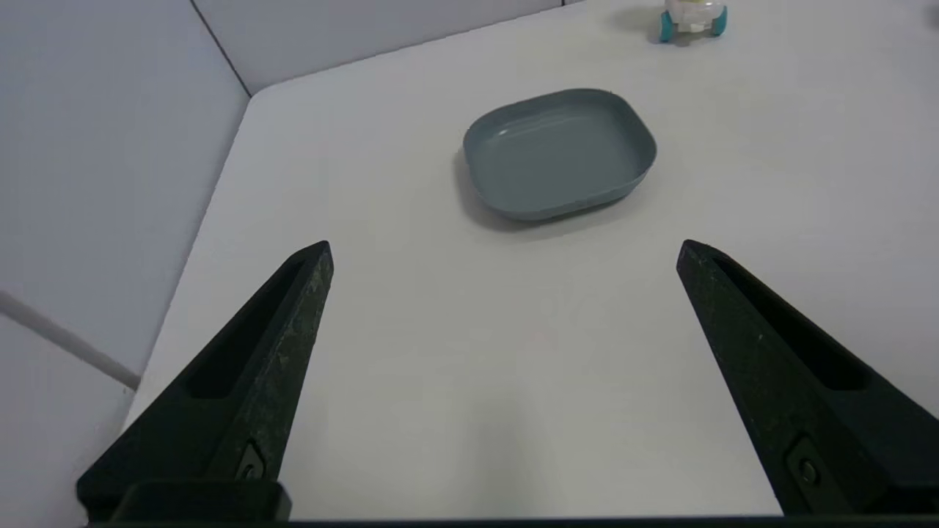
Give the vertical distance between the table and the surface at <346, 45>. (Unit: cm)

2.2 centimetres

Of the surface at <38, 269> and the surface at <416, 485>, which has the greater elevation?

the surface at <38, 269>

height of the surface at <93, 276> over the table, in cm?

6.1 centimetres

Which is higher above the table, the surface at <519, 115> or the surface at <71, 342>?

the surface at <71, 342>

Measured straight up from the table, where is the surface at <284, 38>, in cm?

5.0 centimetres

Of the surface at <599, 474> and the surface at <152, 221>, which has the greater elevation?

the surface at <152, 221>

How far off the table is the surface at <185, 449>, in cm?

18.4 centimetres

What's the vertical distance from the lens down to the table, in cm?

23.9 centimetres

